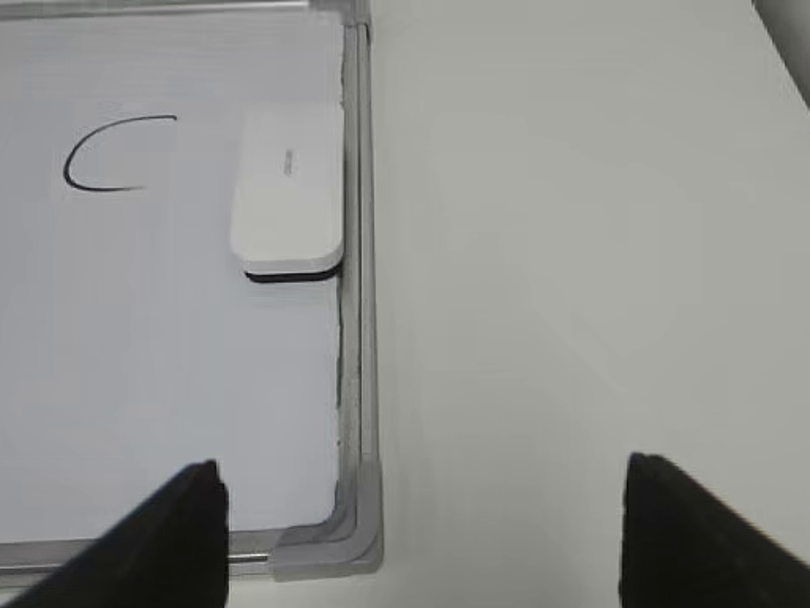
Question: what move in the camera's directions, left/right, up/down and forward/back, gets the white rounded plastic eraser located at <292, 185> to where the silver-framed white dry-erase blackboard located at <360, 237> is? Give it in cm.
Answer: right by 4 centimeters, down by 3 centimeters, forward by 1 centimeter

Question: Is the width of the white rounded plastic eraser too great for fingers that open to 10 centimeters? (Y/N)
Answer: N

